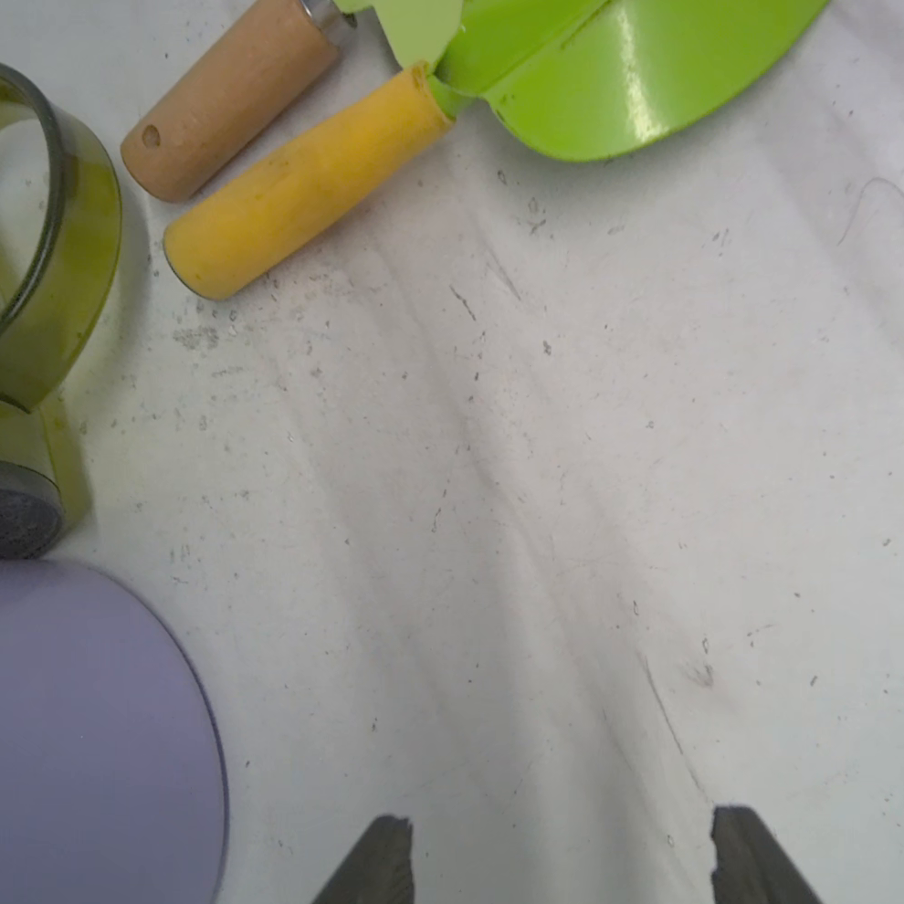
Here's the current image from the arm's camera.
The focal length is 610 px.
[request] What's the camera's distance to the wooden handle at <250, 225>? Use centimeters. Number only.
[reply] 17.6
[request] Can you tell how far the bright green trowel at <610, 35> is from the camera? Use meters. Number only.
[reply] 0.151
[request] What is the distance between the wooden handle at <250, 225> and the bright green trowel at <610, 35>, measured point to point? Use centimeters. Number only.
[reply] 10.9
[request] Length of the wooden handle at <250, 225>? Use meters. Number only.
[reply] 0.090
